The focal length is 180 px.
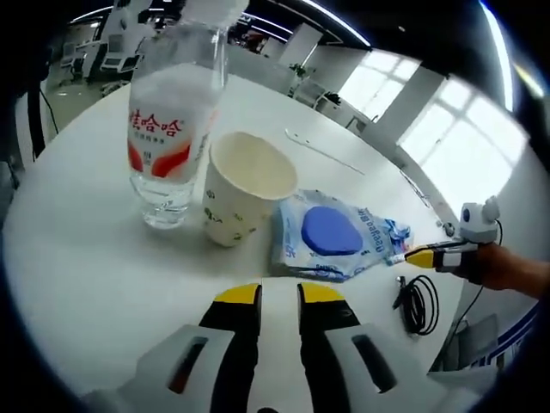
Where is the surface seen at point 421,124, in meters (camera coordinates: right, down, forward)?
(2.207, -1.269, 1.997)

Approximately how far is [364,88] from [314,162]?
4.091 meters

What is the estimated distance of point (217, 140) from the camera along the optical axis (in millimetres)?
116

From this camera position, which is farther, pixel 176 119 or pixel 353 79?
pixel 353 79

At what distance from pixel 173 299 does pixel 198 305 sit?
0.067 feet

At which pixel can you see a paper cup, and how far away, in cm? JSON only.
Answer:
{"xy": [243, 195], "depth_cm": 10.1}

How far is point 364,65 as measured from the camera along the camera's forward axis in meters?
3.058

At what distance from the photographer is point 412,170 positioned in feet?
7.022

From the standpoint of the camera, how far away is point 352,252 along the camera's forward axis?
0.225 meters

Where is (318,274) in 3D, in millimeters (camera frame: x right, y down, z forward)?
(39, 71, 177)

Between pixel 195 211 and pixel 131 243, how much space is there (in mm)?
71

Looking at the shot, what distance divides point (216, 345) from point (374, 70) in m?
4.645

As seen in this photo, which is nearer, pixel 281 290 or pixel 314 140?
pixel 281 290

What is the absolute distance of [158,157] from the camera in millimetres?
81

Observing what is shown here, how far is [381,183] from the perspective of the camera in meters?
0.587

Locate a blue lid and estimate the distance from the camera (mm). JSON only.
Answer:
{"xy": [331, 237], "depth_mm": 218}

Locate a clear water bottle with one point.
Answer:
(172, 129)

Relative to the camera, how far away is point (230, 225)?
129 mm

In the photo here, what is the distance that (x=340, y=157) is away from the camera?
511mm
